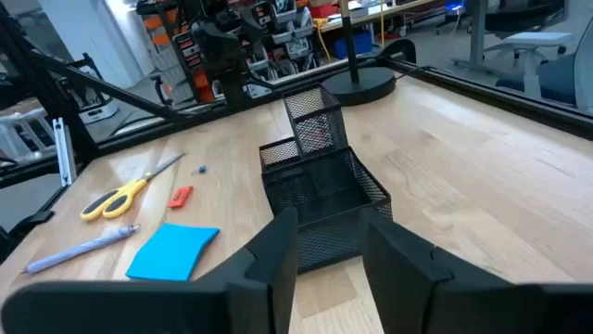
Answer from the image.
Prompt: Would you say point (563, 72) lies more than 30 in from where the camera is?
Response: yep

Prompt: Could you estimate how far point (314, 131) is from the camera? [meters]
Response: 0.316

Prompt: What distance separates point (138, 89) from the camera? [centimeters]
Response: 513.3

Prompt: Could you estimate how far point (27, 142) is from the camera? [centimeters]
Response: 353.3

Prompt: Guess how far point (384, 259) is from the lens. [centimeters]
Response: 8.1

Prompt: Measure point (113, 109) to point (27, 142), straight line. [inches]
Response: 53.6

